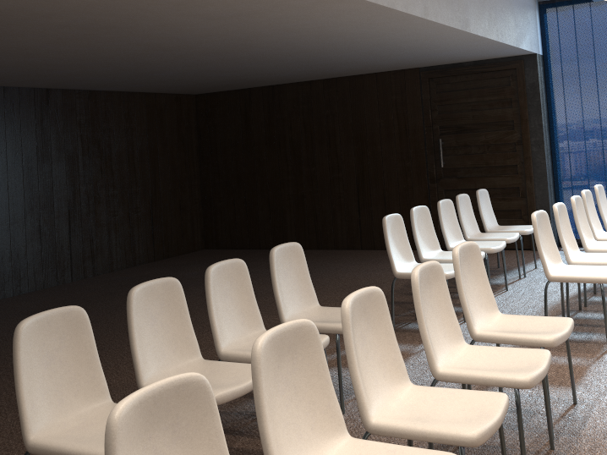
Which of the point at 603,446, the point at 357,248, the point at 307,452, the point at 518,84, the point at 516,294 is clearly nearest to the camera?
the point at 307,452

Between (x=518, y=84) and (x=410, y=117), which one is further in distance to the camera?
(x=410, y=117)

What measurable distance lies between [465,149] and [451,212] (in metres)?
2.71

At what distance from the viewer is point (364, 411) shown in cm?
284

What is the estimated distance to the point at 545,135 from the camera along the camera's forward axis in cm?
912

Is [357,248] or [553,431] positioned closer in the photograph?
[553,431]

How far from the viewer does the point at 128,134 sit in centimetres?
1056

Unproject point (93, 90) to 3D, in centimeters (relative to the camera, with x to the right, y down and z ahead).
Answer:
(-283, -184, 998)

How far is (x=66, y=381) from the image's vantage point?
126 inches

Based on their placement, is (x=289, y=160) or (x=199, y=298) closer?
(x=199, y=298)

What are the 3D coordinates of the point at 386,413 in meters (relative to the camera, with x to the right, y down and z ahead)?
(0.32, 0.69, 2.92)

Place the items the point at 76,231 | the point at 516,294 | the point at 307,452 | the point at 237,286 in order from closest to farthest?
the point at 307,452 < the point at 237,286 < the point at 516,294 < the point at 76,231

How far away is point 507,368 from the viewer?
11.0 ft

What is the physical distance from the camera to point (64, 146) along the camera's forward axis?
9613mm

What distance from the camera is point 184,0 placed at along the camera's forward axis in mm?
4544

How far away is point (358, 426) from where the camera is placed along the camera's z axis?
4112mm

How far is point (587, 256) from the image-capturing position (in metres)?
5.92

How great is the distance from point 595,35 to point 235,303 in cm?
660

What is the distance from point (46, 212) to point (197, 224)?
2.89 meters

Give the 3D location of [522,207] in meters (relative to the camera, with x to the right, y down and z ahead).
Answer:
(2.77, -0.24, 9.32)

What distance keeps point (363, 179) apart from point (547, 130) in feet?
8.54

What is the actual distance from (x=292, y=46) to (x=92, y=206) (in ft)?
14.2

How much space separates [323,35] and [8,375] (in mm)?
3619
